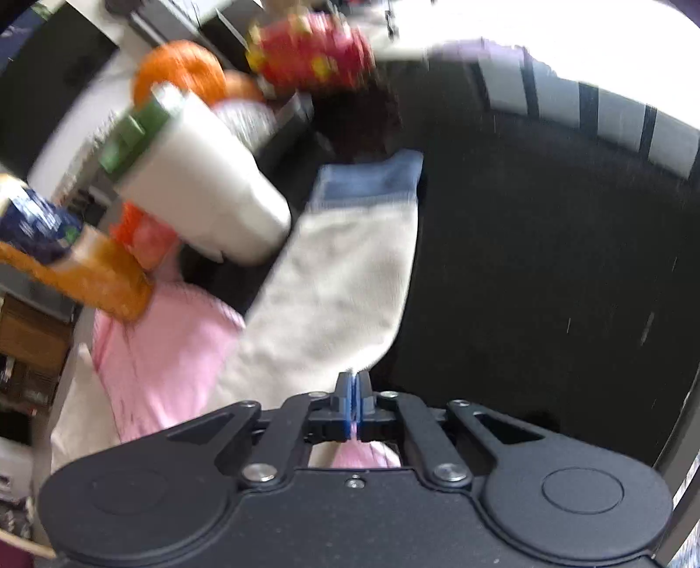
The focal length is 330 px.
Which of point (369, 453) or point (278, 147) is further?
point (278, 147)

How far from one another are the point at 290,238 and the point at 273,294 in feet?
0.189

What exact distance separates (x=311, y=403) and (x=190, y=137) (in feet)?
0.569

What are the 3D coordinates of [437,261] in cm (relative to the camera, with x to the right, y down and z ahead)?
(4.5, -2.4, 18.1)

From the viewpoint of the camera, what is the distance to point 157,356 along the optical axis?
27.3cm

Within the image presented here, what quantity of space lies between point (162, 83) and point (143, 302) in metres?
0.241

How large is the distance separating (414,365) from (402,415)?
0.079m

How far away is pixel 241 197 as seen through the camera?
215 millimetres

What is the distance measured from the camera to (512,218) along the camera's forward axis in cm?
17.1

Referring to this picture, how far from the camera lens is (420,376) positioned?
0.158 m

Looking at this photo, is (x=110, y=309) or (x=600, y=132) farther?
(x=110, y=309)

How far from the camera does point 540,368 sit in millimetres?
136

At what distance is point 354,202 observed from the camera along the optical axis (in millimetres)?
217

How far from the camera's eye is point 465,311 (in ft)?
0.531

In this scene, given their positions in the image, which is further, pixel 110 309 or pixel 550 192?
pixel 110 309

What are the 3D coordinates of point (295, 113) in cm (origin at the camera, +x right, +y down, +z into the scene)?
(-6.2, -19.1, 28.6)

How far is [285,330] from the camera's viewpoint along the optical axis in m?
0.200
